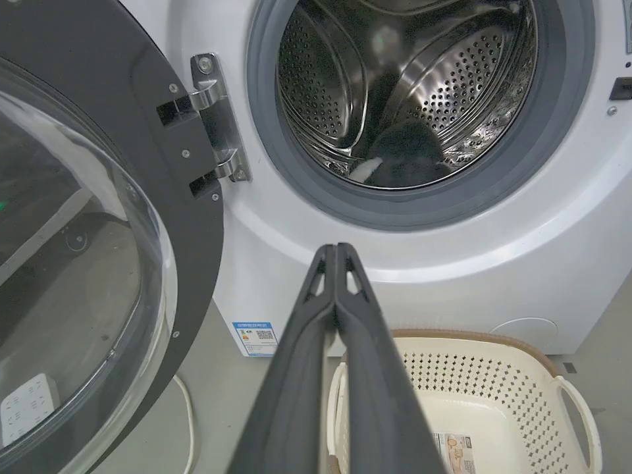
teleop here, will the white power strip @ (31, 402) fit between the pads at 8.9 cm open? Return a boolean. true
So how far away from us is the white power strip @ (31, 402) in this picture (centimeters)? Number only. 30.5
